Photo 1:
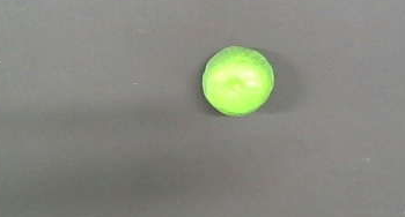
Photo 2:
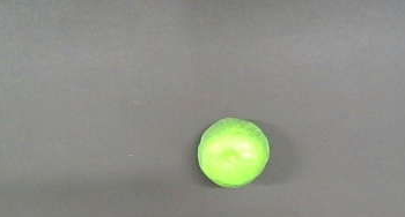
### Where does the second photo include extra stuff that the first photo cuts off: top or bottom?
top

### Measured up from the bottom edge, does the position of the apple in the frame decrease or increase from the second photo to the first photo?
increase

